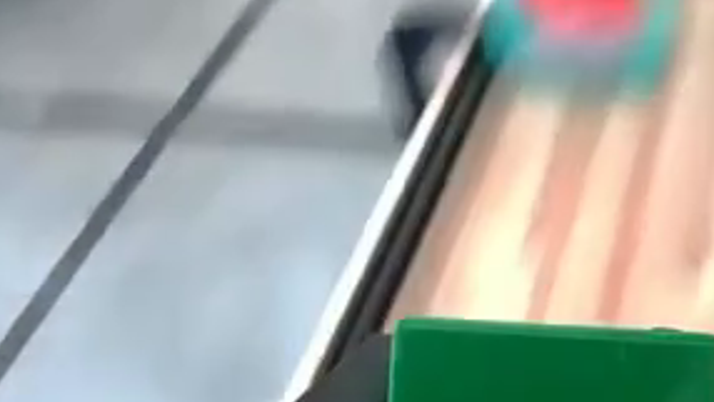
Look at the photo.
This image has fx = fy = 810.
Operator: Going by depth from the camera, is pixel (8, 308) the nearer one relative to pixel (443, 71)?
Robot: no
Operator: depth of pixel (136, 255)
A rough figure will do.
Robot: around 2.1m
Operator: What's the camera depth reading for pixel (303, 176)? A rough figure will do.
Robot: around 2.1m
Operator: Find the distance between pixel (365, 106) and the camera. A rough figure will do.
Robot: around 2.2m
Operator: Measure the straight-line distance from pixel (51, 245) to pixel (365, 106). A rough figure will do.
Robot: around 0.9m
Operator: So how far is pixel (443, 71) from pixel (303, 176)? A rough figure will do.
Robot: around 1.5m
